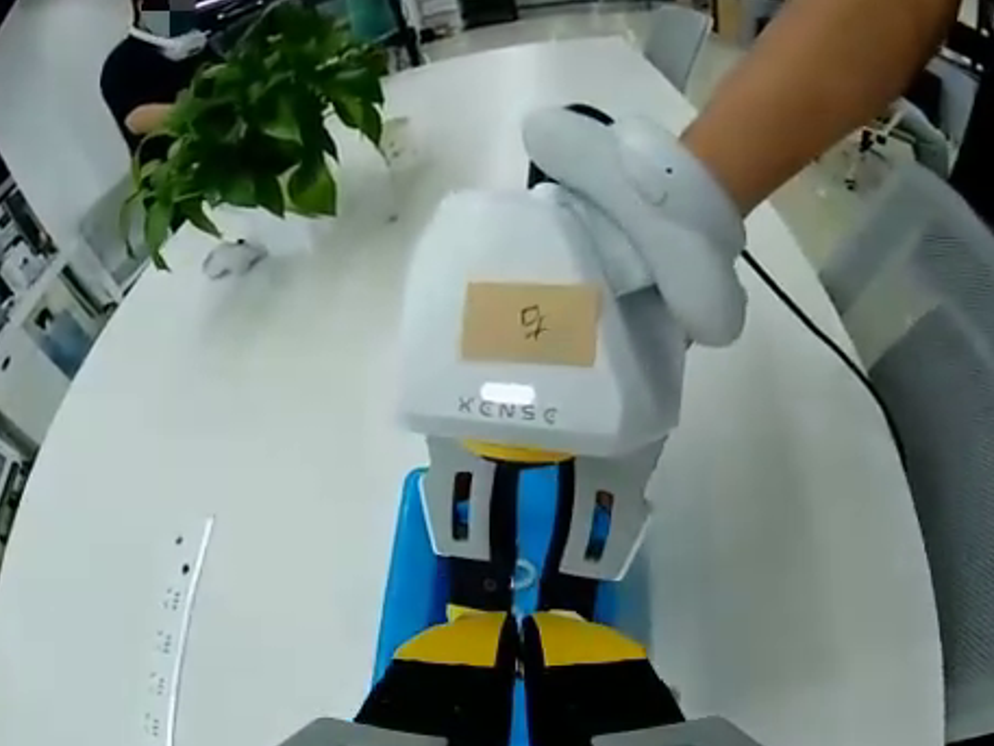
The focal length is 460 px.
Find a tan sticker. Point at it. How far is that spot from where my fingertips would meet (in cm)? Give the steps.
Where the fingertips would meet: pixel (529, 622), depth ≈ 11.6 cm
Tan sticker: pixel (514, 322), depth ≈ 8.4 cm
Forward = object depth - fingertip depth = 8.4 - 11.6 = -3.2 cm
Right of the fingertips ≈ -0.4 cm
Down from the fingertips ≈ -7.4 cm
Total distance = sqrt(forward^2 + right^2 + down^2) = sqrt((-3.2)^2 + (-0.4)^2 + (-7.4)^2) = 8.1 cm
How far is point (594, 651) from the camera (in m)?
0.084
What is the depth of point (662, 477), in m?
0.297
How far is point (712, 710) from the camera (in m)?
0.204
